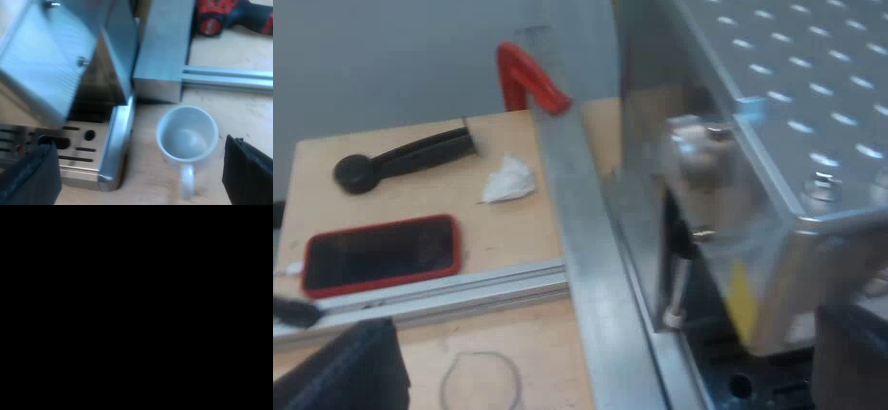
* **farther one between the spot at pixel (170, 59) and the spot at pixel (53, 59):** The spot at pixel (170, 59)
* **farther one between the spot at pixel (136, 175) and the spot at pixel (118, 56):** The spot at pixel (136, 175)
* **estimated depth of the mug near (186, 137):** 433 mm
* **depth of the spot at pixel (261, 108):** 452 mm
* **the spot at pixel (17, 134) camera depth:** 435 mm
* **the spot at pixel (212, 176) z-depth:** 415 mm
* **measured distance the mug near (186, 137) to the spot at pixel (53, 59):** 278 mm
